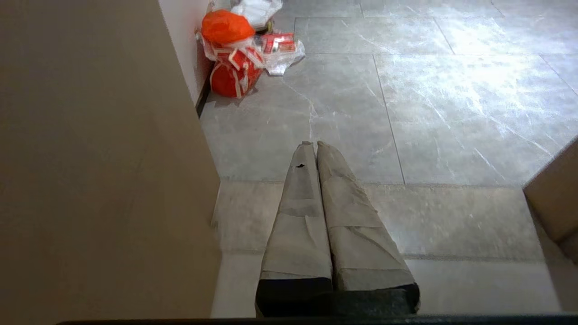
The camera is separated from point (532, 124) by 1.12 m.
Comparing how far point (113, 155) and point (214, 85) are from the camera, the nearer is point (113, 155).
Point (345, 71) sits 1.37 m from the camera.
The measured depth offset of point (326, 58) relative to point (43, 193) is 1.19 m.
